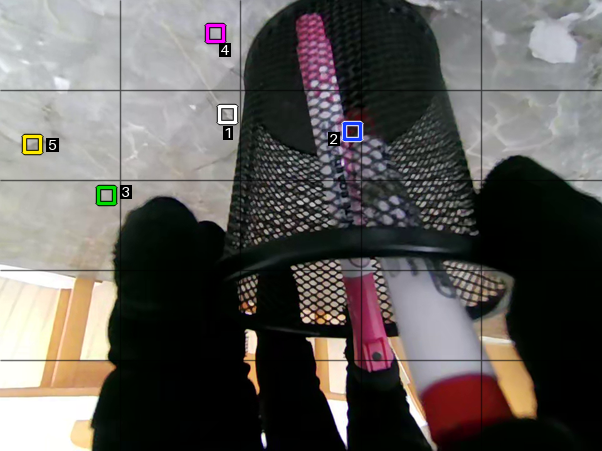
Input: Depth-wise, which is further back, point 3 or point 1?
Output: Checking point 3 against point 1, the farther from the camera turns out to be point 3.
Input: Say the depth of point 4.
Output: Point 4 appears at a camera distance of 12.9 cm.
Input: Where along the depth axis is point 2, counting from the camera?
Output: Point 2 appears at a camera distance of 9.0 cm.
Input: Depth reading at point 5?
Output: Looking through the camera, point 5 is about 18.4 cm away.
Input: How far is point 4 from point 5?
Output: A string stretched from point 4 to point 5 would measure 12.5 cm.
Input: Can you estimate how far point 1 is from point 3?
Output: As the crow flies, point 3 to point 1 is 11.4 cm.
